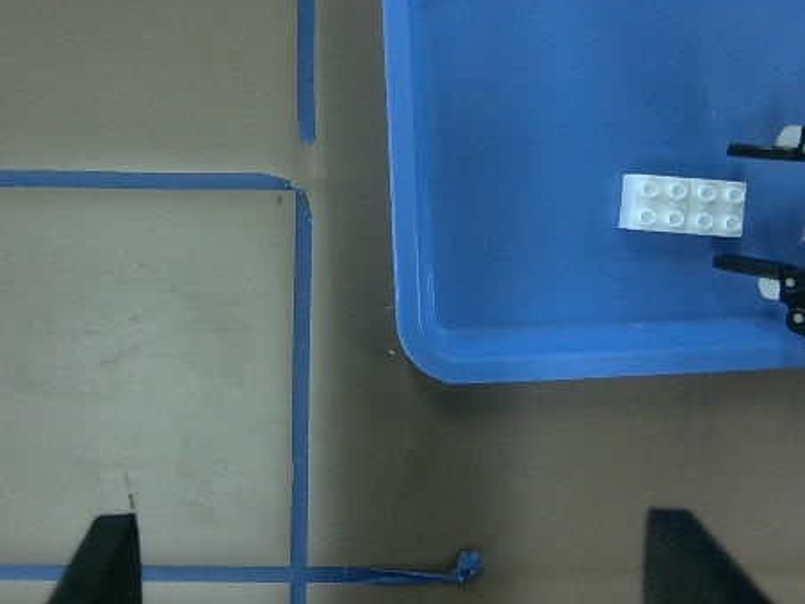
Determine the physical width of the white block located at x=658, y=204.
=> Around 3.1 cm, I'd say.
